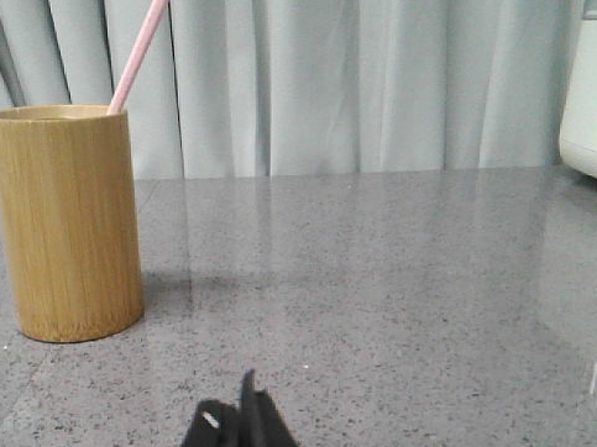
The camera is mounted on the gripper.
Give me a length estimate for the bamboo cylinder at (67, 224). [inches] 6.0 in
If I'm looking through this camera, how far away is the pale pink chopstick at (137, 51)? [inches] 13.5 in
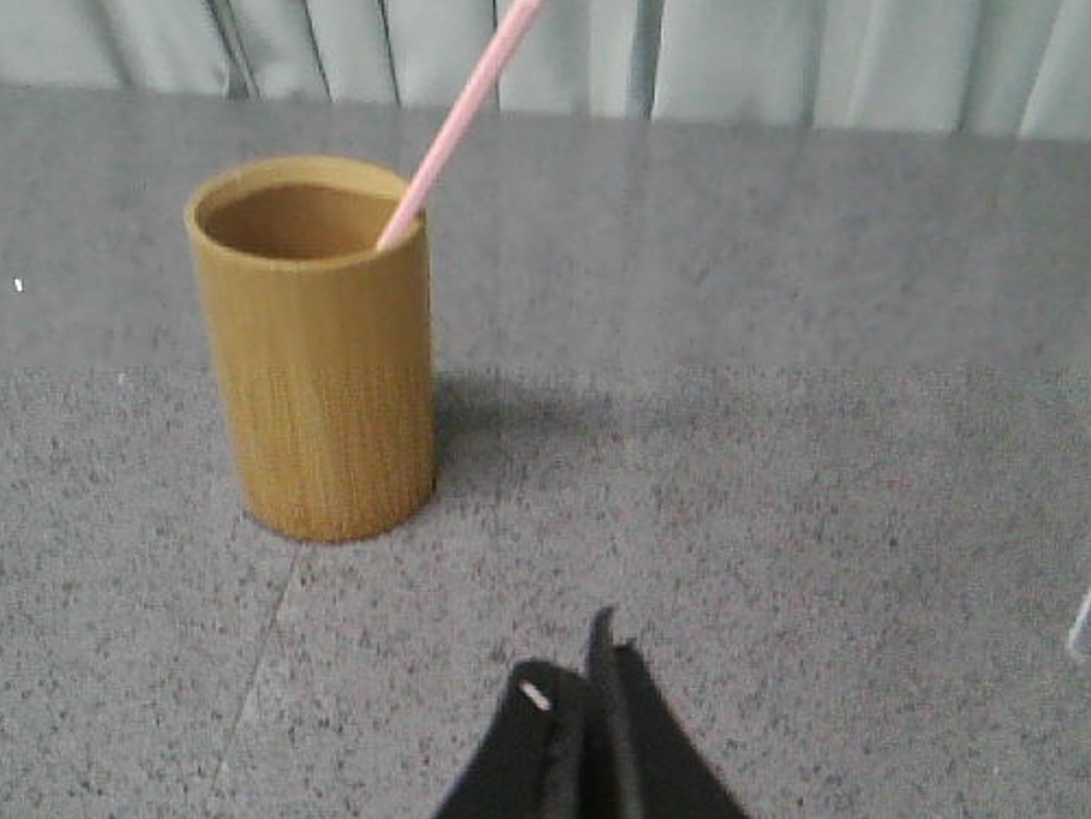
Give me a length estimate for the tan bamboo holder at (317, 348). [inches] 5.7 in
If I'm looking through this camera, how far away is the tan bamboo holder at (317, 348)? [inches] 14.4 in
